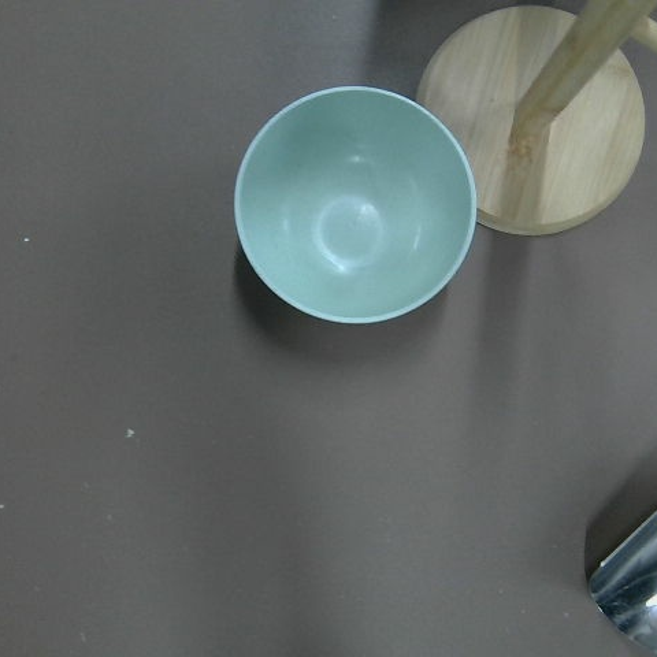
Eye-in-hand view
I'm wondering whether the green bowl is less wide than 0.068 metres. Answer yes or no. No.
